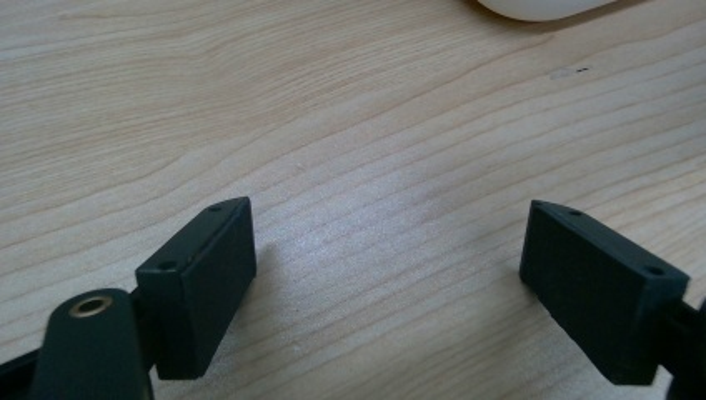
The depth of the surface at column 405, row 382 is 0.089 m.
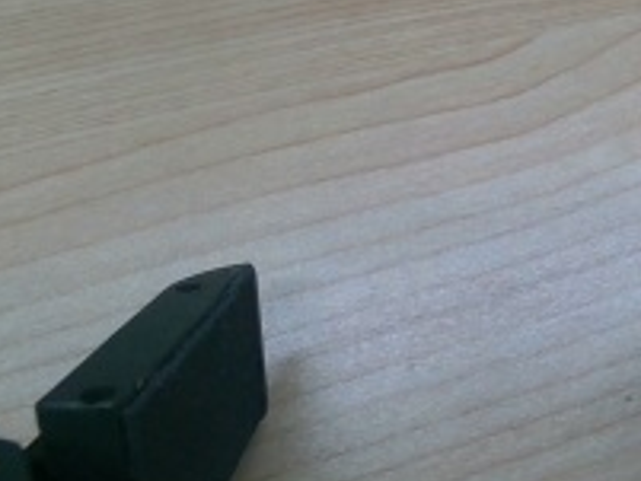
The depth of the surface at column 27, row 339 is 0.116 m.
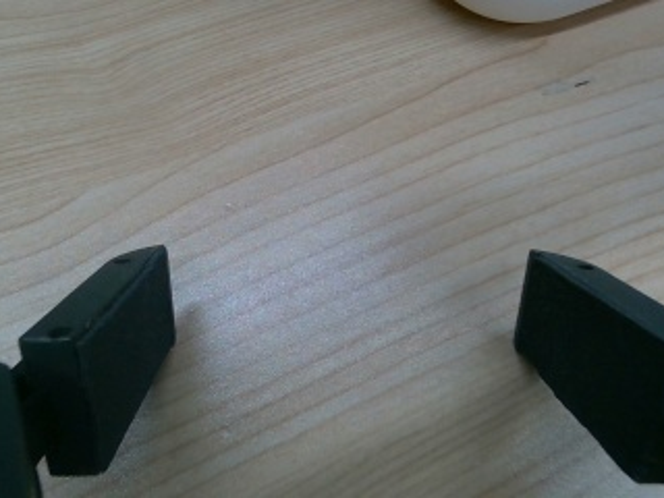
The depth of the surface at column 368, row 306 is 0.106 m.
